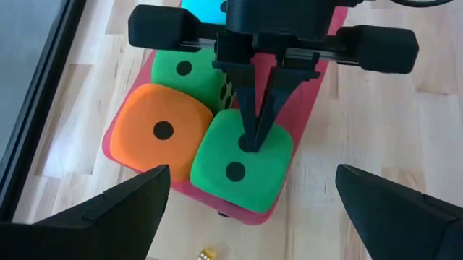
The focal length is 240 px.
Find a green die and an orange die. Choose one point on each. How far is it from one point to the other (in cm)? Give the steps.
Green die: at (239, 175), depth ≈ 19.4 cm
Orange die: at (164, 119), depth ≈ 21.2 cm
Gap across the image ≈ 8.2 cm
Depth gap = 21.2 − 19.4 = 1.8 cm
Straight-line distance = √(gap across the image² + depth gap²) = √(8.2² + 1.8²) = 8.4 cm
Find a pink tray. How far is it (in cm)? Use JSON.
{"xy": [293, 116], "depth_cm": 22.9}
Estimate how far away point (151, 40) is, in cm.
14.9
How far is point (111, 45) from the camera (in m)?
0.359
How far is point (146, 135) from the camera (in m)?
0.209
